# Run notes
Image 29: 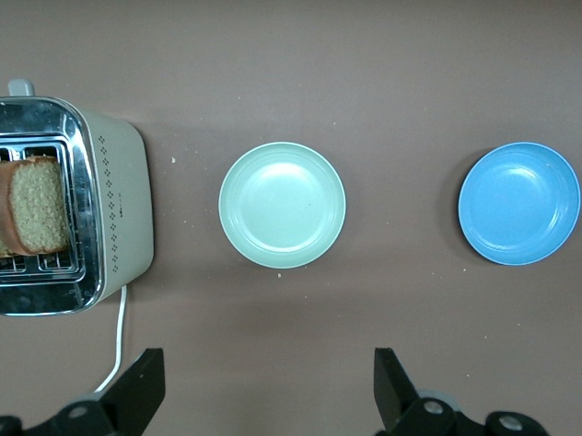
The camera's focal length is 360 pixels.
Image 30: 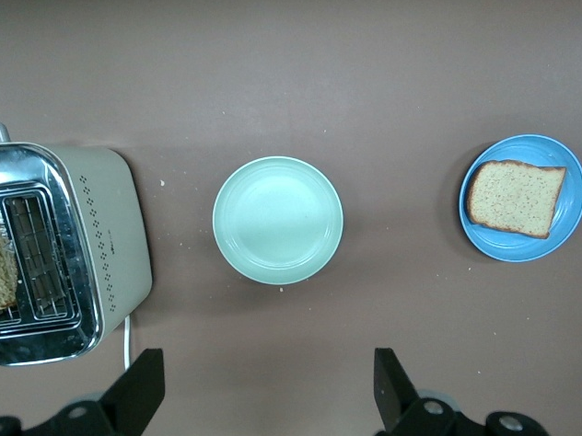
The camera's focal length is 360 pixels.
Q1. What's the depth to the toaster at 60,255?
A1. About 387 mm

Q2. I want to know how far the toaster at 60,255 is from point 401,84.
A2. About 504 mm

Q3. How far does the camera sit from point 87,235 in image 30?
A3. About 398 mm

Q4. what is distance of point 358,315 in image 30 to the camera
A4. About 593 mm

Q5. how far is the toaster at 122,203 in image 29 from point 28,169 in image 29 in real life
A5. About 112 mm

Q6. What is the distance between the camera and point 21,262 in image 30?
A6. About 392 mm

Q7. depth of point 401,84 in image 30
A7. About 534 mm

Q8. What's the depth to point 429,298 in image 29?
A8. About 600 mm

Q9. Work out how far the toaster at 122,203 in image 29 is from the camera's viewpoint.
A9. About 462 mm

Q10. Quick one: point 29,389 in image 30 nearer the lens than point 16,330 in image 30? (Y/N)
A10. N

